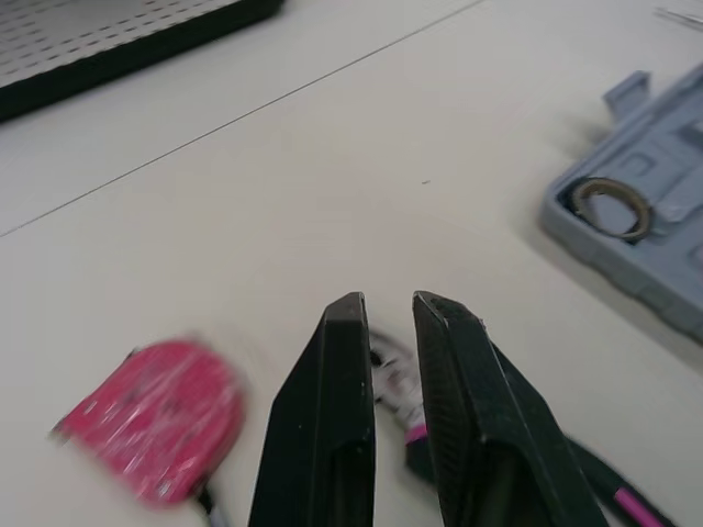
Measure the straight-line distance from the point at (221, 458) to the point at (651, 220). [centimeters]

Measured point to point, the point at (221, 458) and the point at (651, 220) are 23.4 cm apart.

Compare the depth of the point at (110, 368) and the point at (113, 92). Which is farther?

Out of the point at (110, 368) and the point at (113, 92), the one further from the camera is the point at (113, 92).

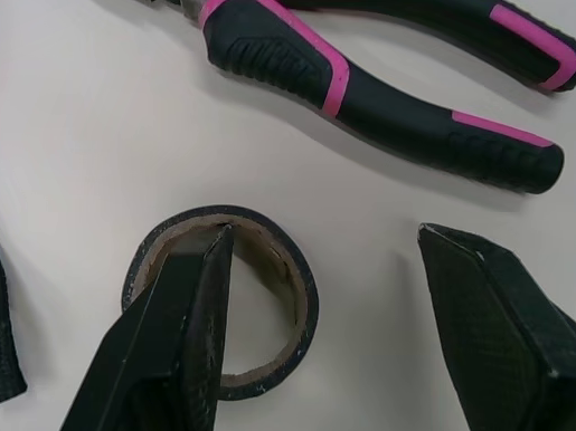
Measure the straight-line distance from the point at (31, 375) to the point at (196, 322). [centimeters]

Measured point to point, the point at (31, 375) and the point at (196, 322) are 5.6 cm apart.

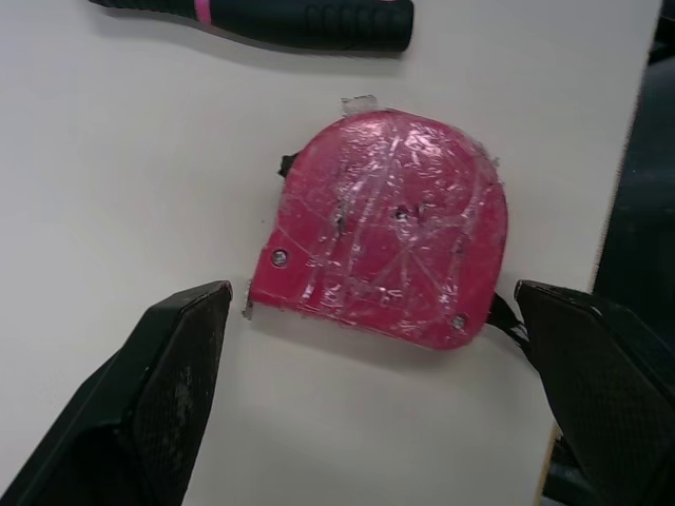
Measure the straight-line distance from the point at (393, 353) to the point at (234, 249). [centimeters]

Measured point to point, the point at (393, 353) and the point at (234, 249) are 4.9 cm apart.

